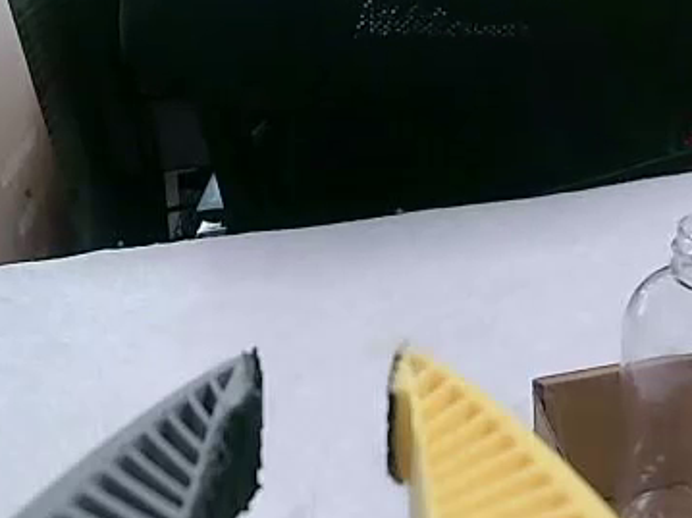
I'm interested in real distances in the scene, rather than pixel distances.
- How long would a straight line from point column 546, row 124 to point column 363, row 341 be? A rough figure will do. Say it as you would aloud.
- Thirty centimetres
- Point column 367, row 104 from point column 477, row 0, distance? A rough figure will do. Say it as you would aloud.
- Eleven centimetres
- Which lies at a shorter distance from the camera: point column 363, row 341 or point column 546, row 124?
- Point column 363, row 341
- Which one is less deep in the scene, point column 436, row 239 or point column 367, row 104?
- Point column 436, row 239
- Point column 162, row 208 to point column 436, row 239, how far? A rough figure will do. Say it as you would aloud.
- One hundred fifty-three centimetres
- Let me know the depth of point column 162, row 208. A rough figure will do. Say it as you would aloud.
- One hundred ninety-two centimetres
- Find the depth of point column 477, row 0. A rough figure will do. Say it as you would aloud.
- Fifty-four centimetres
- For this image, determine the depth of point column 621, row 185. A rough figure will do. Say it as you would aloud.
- Forty-eight centimetres
